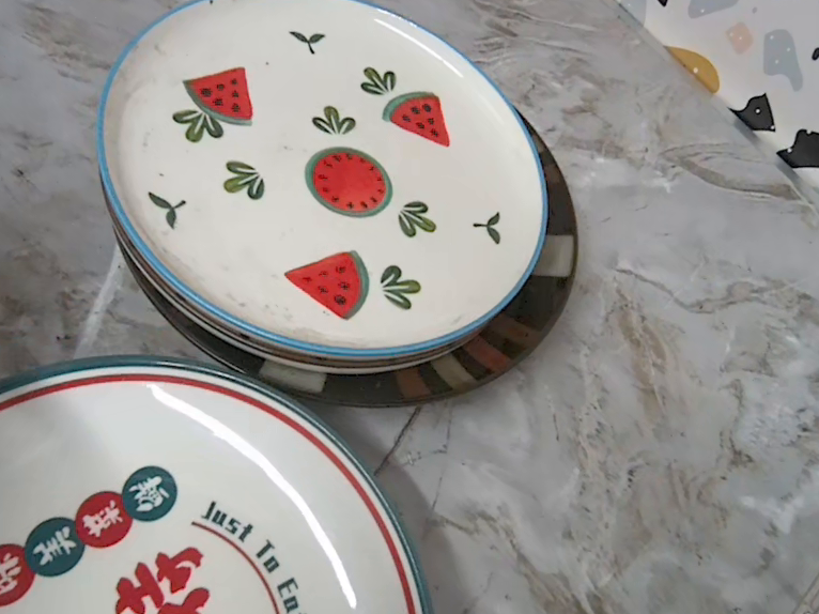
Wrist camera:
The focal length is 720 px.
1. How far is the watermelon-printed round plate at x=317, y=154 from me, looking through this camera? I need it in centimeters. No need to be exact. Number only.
34
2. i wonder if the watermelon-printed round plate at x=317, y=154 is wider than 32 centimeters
No
